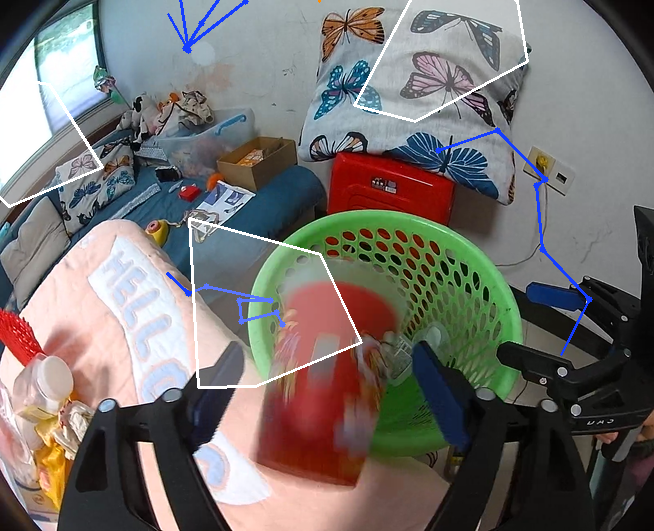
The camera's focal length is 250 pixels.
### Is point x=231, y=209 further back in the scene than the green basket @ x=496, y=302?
Yes

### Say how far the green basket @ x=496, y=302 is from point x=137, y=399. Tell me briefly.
Around 0.378 m, point to point.

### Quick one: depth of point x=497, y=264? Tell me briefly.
Roughly 0.793 m.

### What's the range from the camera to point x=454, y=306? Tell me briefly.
Approximately 0.309 m.

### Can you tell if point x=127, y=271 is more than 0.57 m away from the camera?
No

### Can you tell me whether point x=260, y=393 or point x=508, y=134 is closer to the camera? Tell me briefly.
Closer: point x=260, y=393

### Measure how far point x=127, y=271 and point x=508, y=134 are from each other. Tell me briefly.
Approximately 0.772 m.

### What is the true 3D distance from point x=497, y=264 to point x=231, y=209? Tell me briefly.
About 0.994 m.

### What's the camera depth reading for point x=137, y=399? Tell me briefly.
The depth is 0.161 m.

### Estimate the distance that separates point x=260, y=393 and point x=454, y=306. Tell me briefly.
My estimate is 0.267 m.

